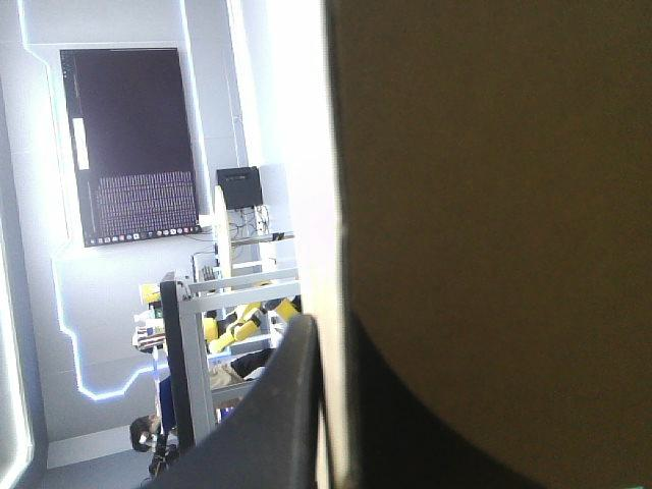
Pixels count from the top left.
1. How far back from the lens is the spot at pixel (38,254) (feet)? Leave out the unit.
12.3
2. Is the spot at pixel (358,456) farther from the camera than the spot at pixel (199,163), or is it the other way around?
spot at pixel (199,163)
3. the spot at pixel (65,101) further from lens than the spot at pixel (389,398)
Yes.
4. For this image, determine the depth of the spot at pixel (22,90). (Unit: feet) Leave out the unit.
12.2
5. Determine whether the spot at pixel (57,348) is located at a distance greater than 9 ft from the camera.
Yes.
